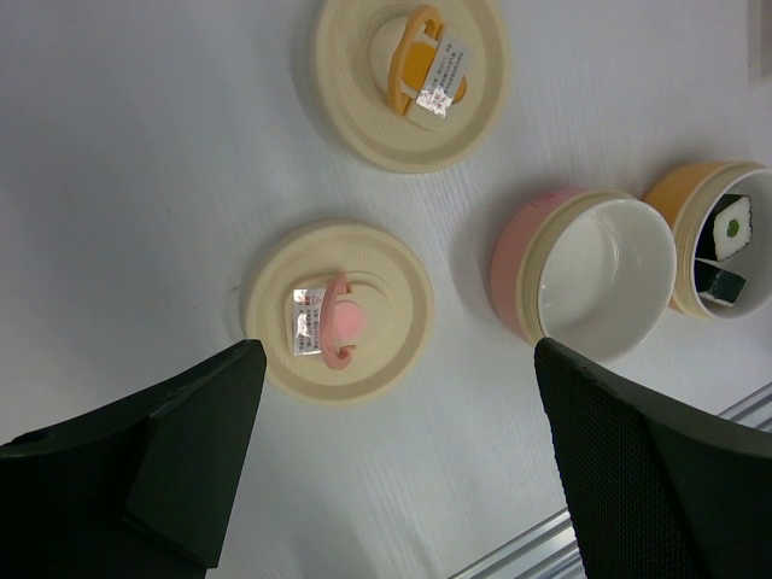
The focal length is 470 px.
1. Tell me how far the end effector's fingertips are from the sushi roll at (x=719, y=286).
About 29.3cm.
